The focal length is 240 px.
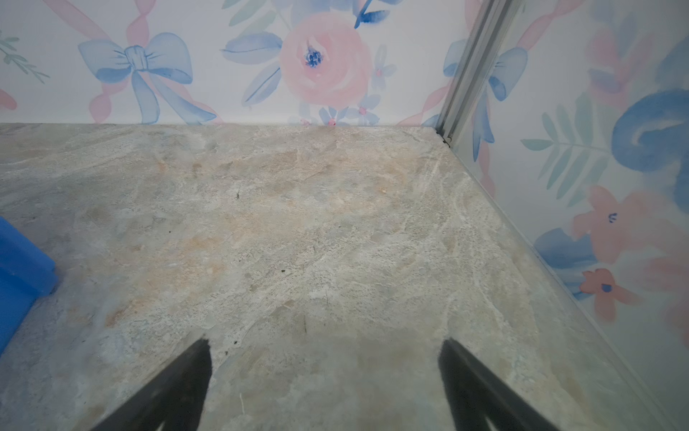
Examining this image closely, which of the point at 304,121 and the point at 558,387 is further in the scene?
the point at 304,121

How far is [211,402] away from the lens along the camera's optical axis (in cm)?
15.5

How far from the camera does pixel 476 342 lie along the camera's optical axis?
189 mm

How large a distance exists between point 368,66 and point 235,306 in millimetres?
374

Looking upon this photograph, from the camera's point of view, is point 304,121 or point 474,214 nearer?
point 474,214

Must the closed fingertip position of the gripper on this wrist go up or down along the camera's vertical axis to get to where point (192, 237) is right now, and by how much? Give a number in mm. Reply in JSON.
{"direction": "up", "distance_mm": 29}

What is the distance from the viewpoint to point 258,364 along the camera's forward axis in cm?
17.1

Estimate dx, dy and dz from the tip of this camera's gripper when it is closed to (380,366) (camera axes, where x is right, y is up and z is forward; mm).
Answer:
(38, -52, 80)

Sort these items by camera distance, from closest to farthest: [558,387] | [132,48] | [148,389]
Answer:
1. [148,389]
2. [558,387]
3. [132,48]

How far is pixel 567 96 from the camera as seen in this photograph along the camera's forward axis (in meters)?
0.27

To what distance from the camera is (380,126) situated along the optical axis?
408mm

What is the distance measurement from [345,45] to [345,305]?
1.148 ft

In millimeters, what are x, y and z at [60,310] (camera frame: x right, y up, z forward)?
(-207, -70, 186)

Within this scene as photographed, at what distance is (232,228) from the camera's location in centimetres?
24.8

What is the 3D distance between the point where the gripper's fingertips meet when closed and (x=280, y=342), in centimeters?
10.1

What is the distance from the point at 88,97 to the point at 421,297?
1.642ft

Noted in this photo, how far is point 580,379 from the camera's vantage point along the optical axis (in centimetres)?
17.7

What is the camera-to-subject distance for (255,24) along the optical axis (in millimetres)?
335

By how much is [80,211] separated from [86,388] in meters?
0.18

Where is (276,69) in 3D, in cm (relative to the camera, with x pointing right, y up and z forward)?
(-8.1, 20.8, 37.2)

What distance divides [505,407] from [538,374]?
0.565ft

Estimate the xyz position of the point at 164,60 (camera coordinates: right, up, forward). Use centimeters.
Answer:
(-23.3, 20.5, 34.5)

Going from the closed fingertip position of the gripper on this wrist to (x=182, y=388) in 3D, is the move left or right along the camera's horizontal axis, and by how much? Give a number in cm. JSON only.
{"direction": "left", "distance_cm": 4.5}

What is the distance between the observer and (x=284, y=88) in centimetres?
39.0

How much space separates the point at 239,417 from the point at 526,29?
1.612ft

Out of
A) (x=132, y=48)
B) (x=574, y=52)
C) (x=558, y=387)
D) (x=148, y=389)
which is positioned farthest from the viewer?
(x=132, y=48)
